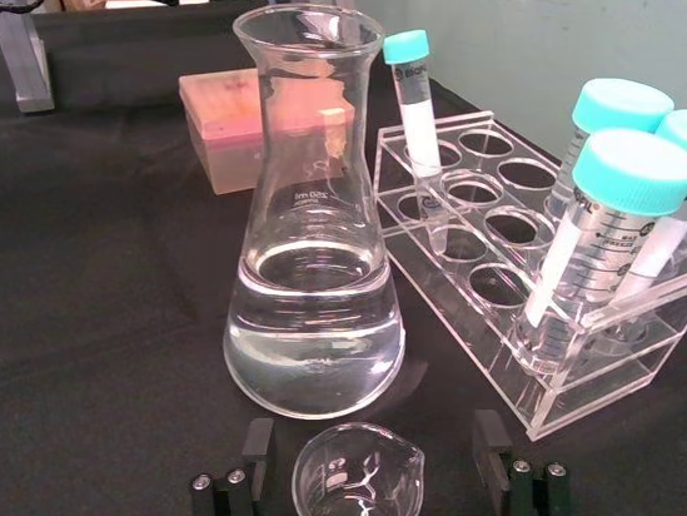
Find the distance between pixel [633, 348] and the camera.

204 mm

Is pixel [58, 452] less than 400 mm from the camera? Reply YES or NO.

YES

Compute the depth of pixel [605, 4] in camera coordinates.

607 mm

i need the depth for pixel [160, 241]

303 mm

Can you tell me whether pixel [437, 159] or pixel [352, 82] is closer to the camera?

pixel [352, 82]

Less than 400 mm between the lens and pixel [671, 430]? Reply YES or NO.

YES

